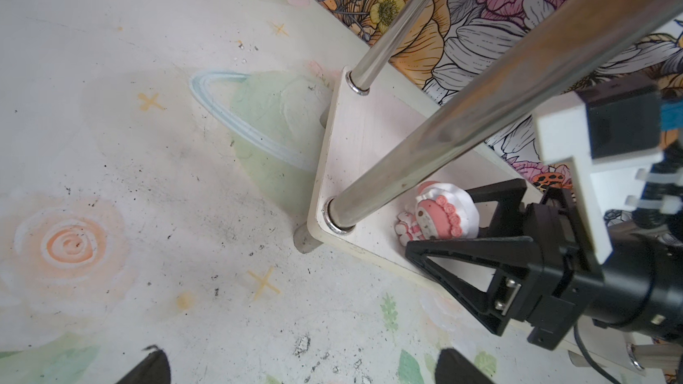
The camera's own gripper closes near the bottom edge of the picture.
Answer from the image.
In gripper coordinates, how is the metal leg near [627, 3] offset from the fingertips?
I'd say 9.7 cm right, 10.2 cm up and 3.7 cm forward.
